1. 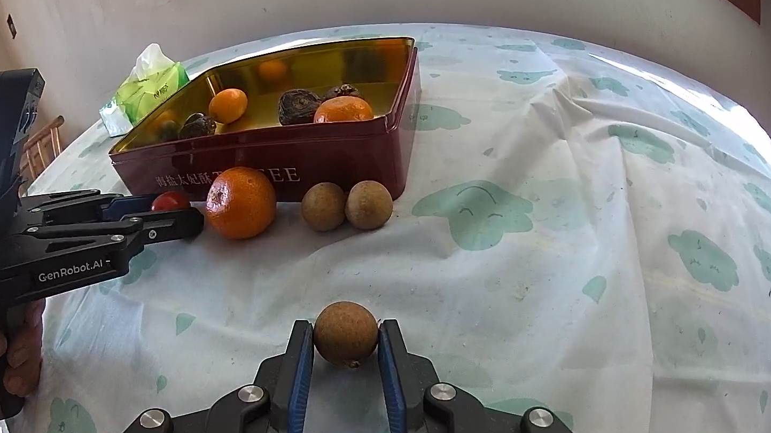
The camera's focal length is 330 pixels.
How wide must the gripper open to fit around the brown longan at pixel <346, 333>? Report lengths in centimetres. 2.2 cm
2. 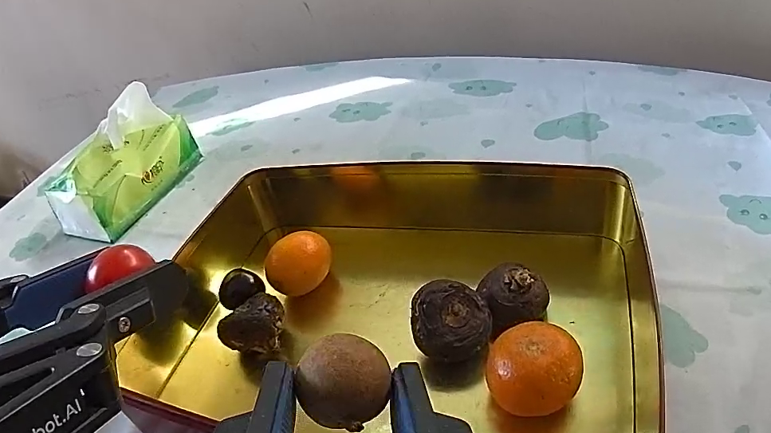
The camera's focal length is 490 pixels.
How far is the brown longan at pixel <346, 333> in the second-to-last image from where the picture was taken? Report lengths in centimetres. 11.0 cm
